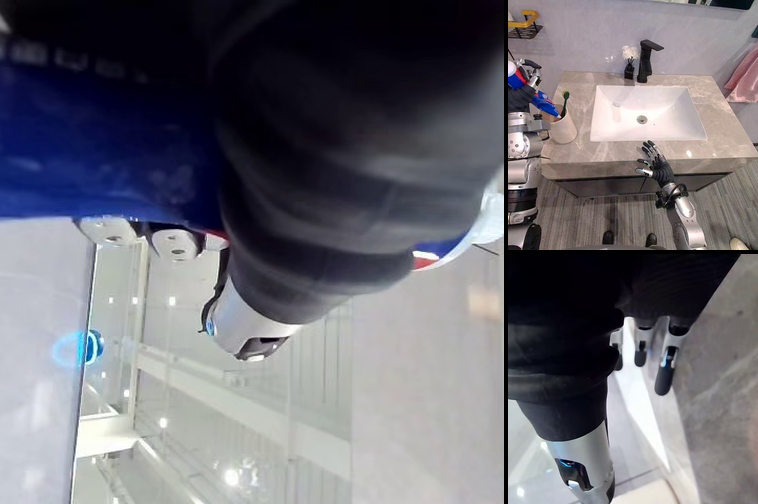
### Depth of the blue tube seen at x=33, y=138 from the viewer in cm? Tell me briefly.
Close to 5.3 cm.

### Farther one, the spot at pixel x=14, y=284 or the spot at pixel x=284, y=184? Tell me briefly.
The spot at pixel x=14, y=284, I'd say.

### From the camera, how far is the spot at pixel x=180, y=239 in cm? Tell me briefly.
9.2 cm from the camera.

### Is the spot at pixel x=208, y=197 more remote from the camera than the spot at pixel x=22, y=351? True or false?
False

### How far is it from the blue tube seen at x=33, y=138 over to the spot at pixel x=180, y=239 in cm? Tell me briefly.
Close to 4.5 cm.

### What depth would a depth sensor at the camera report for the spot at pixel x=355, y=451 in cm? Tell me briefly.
Its depth is about 70.9 cm.

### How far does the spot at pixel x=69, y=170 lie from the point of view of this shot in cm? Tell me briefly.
Around 6.0 cm.

